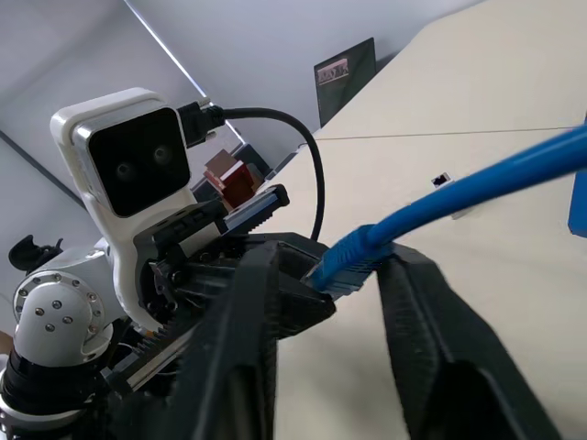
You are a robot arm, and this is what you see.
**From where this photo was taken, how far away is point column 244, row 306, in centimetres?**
6.9 centimetres.

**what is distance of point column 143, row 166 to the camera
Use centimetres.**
14.7 centimetres.

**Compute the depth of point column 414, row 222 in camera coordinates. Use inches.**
2.8 inches.

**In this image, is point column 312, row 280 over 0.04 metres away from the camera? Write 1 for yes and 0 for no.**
1

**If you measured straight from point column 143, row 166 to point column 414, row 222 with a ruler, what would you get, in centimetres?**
11.6 centimetres.

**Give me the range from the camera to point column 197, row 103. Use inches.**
7.1 inches.

